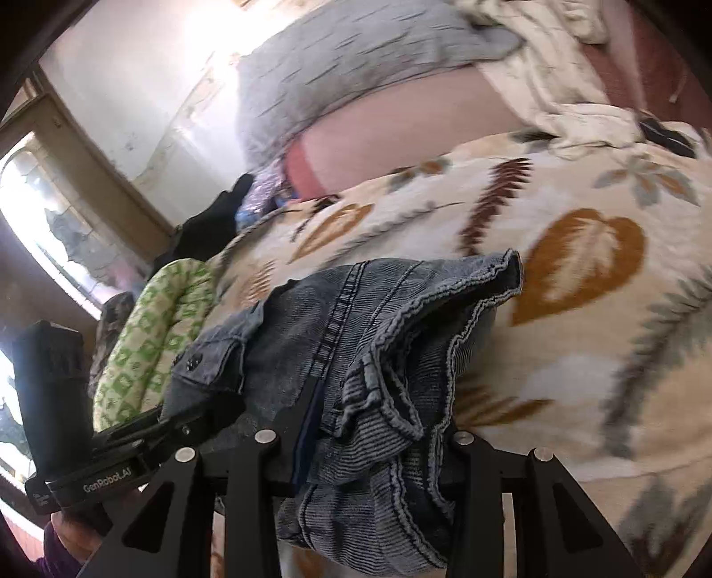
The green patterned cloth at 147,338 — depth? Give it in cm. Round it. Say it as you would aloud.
Forty-three centimetres
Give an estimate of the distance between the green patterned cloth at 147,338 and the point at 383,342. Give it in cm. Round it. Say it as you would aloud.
Fifty-five centimetres
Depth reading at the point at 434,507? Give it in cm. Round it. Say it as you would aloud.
Seven centimetres
